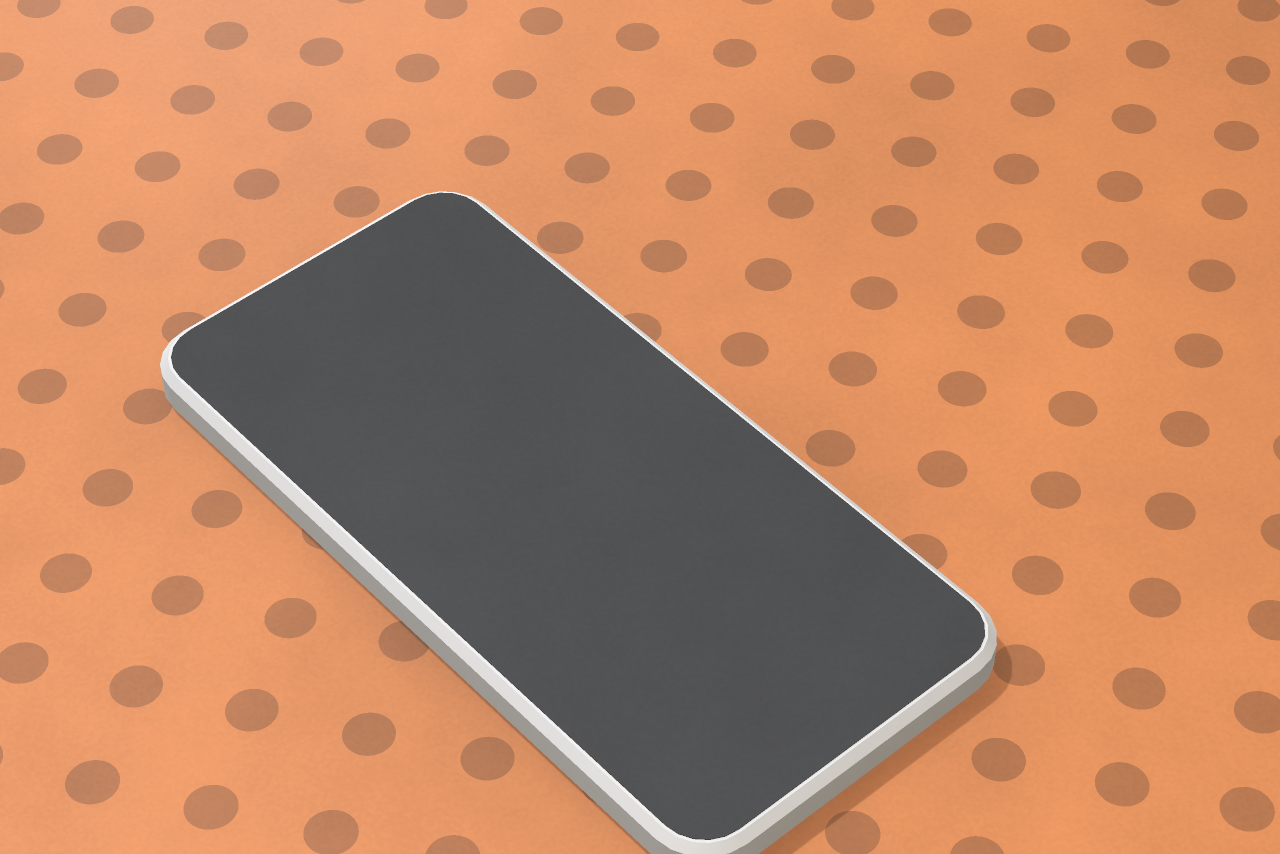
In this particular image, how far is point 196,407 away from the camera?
526 mm

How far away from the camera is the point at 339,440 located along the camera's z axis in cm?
51.9

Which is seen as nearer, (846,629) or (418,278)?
(846,629)

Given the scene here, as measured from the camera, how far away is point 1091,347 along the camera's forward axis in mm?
546

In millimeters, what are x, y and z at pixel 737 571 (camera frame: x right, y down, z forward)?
(16, 23, 500)

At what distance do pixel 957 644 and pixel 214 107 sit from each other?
0.621 feet

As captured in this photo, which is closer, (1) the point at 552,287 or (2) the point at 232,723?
(2) the point at 232,723

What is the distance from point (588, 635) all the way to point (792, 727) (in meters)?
0.037

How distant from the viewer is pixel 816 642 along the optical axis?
490mm

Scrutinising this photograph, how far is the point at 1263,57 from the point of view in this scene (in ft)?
1.968

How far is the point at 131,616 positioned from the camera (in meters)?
0.504

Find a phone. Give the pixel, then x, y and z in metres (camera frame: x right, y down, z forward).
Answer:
(581, 526), at (-0.010, 0.016, 0.506)

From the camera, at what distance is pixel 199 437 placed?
53.1 cm

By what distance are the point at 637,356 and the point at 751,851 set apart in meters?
0.101

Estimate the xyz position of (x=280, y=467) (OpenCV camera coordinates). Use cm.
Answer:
(-6.0, 0.7, 51.5)

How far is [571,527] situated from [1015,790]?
0.084 m

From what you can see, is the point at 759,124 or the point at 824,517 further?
the point at 759,124

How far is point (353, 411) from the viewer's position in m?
0.524
